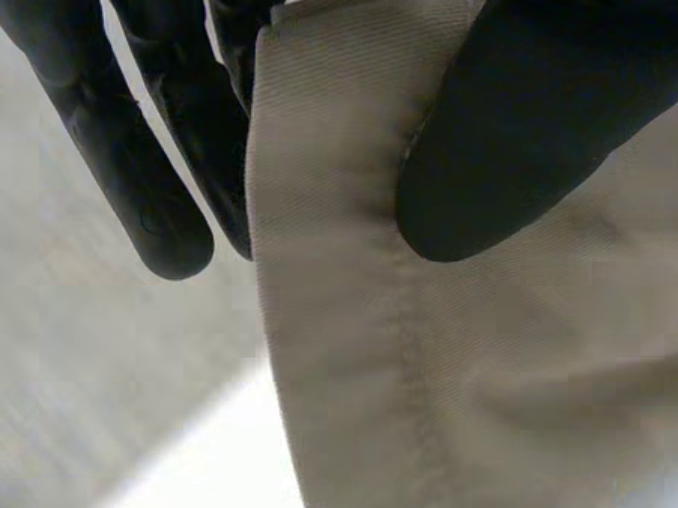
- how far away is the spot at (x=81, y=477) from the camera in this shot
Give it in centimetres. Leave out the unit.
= 63.0
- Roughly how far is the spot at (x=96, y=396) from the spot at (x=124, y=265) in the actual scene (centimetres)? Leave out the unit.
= 14.5
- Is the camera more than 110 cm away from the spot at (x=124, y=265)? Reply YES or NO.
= NO
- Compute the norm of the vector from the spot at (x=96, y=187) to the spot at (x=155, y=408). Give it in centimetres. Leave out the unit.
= 24.9
